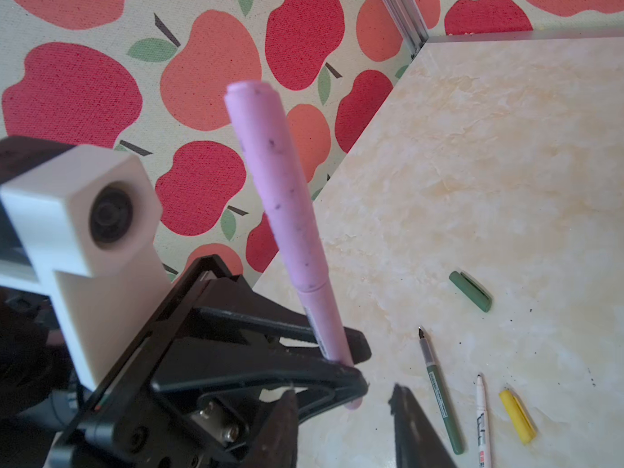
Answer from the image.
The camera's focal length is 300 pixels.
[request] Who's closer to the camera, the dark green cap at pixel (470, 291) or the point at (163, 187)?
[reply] The dark green cap at pixel (470, 291).
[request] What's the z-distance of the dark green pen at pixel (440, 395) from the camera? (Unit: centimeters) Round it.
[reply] About 31cm.
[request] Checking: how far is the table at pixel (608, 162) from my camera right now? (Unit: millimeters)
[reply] About 294mm.
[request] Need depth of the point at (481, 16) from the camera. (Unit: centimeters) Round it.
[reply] About 51cm.
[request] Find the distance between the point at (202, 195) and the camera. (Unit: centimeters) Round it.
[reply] About 61cm.
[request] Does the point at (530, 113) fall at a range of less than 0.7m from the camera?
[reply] Yes.
